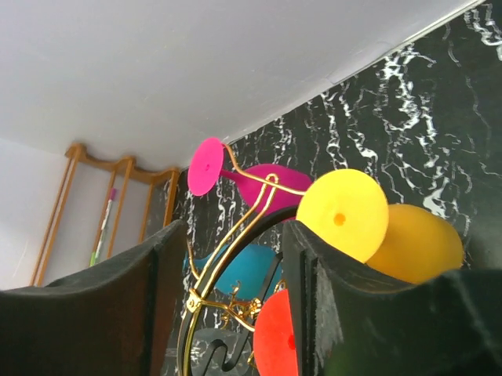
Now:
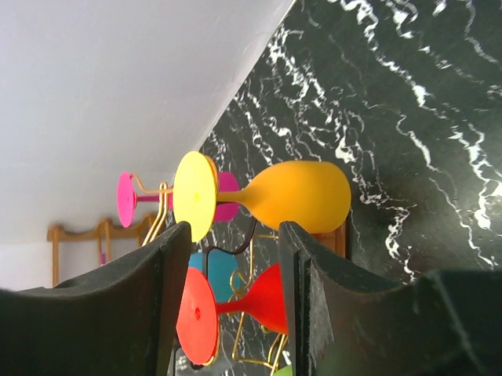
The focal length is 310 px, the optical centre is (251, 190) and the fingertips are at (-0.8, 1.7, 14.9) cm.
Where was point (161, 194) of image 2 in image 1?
[266, 185]
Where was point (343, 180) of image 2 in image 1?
[457, 240]
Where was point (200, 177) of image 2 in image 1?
[353, 199]
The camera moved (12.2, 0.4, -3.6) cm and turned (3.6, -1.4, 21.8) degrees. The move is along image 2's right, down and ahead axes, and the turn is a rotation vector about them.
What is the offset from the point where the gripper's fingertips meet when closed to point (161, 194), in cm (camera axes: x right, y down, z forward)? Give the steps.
In image 1: (266, 185)
Lens distortion: small
Without the rotation = (266, 185) rotated by (-3.6, 1.4, -21.8) degrees = (274, 197)
Disparity in x = 274 - 161 = 113 px
Pixels from centre = 274 - 251 = 23 px
Depth = (focal length * move right - pixels from centre * move ahead) / disparity = (310 * 12.2 - 23 * (-3.6)) / 113 = (3782 - (-82.8)) / 113 = 3864.8 / 113 = 34.2 cm
Right of the camera = (x - centre x) * depth / focal length = (161 - 251) * 34.2 / 310 = -9.9 cm
Down from the camera = (y - centre y) * depth / focal length = (194 - 190) * 34.2 / 310 = 0.4 cm
Offset = (right, down, depth) - fingertips = (-9.9, 0.4, 34.2) - (-0.8, 1.7, 14.9) = (-9.1, -1.3, 19.3) cm
Between the fingers? no
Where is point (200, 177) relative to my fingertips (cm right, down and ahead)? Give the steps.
In image 1: (353, 199)
Lens distortion: small
Without the rotation = (353, 199) rotated by (-3.6, 1.4, -21.8) degrees = (361, 178)
Disparity in x = 361 - 200 = 161 px
Pixels from centre = 361 - 251 = 110 px
Depth = (focal length * move right - pixels from centre * move ahead) / disparity = (310 * 12.2 - 110 * (-3.6)) / 161 = (3782 - (-396)) / 161 = 4178 / 161 = 26.0 cm
Right of the camera = (x - centre x) * depth / focal length = (200 - 251) * 26.0 / 310 = -4.3 cm
Down from the camera = (y - centre y) * depth / focal length = (177 - 190) * 26.0 / 310 = -1.1 cm
Offset = (right, down, depth) - fingertips = (-4.3, -1.1, 26.0) - (-0.8, 1.7, 14.9) = (-3.5, -2.8, 11.1) cm
Between the fingers? no
